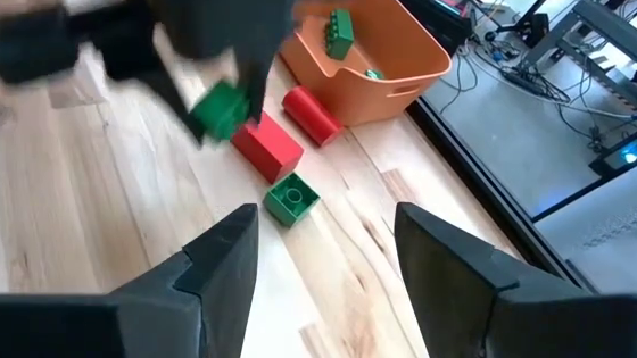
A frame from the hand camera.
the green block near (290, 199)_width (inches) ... 1.4
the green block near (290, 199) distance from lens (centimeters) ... 30.4
